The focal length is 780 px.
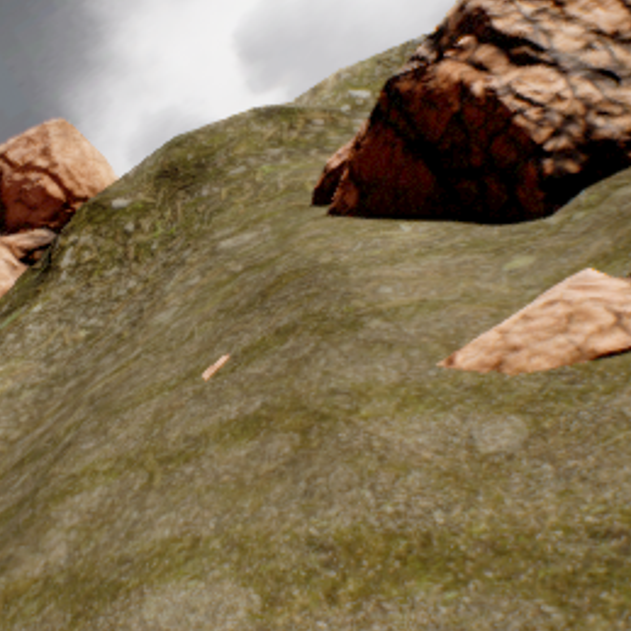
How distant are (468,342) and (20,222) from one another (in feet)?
135

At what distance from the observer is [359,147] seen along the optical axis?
25275mm

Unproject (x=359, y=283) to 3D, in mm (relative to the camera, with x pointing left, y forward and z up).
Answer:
(-807, 17741, 743)

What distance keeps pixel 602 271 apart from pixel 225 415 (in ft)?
22.5

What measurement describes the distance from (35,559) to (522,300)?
9.51 metres

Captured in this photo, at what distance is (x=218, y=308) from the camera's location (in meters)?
21.7

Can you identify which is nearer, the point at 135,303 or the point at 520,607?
the point at 520,607

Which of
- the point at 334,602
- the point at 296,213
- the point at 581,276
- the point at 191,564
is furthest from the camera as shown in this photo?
the point at 296,213

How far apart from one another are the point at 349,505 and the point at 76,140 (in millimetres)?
44824

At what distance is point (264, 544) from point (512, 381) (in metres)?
4.37

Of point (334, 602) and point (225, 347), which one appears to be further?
point (225, 347)

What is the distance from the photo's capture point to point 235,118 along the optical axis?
43973 millimetres

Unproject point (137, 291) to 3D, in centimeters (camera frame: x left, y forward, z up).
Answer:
(759, 3199, 103)

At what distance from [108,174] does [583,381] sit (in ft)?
146

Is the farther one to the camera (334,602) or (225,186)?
(225,186)

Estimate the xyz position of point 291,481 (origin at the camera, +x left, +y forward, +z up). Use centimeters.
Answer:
(46, 1173, -238)

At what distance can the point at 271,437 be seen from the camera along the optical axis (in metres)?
13.1

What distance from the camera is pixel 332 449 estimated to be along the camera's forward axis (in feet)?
39.0

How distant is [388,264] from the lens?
60.7 ft

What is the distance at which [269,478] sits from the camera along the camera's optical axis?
473 inches

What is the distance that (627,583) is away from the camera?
827cm

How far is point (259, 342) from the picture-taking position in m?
17.3

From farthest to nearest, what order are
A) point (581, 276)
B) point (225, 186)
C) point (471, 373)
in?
point (225, 186)
point (581, 276)
point (471, 373)
